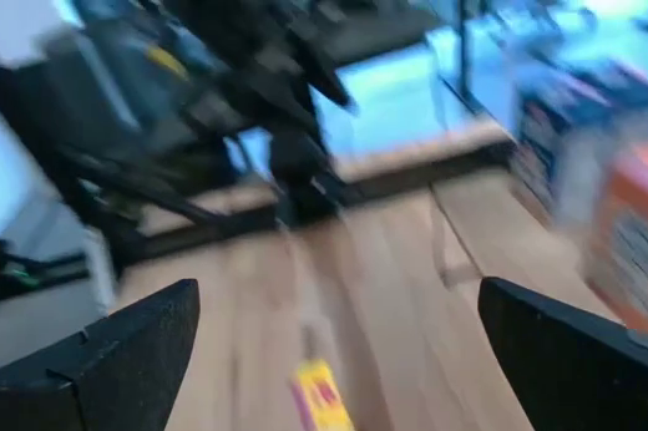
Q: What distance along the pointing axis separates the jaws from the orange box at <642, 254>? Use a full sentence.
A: The orange box at <642, 254> lies ahead of the gripper tips, along the gripper axis, by 144 millimeters.
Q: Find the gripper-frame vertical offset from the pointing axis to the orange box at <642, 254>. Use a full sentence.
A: The up/down offset of the orange box at <642, 254> from the tool axis, in gripper coordinates, is 55 millimeters down.
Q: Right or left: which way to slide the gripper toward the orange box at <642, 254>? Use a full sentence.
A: Horizontally, the orange box at <642, 254> is offset from the gripper to the right.
